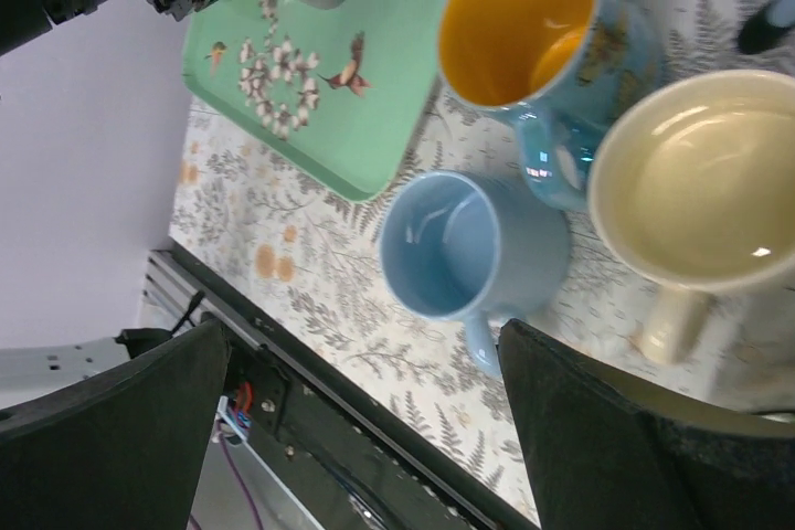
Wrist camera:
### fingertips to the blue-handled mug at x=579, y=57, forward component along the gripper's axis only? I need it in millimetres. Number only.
116

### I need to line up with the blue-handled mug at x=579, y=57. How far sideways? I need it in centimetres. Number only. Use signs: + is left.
-9

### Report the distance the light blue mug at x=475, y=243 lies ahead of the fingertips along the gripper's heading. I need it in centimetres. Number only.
16

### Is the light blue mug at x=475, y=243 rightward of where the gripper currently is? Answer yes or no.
Yes.

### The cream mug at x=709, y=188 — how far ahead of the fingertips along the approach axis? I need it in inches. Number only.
5

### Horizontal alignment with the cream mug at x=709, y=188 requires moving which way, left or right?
right

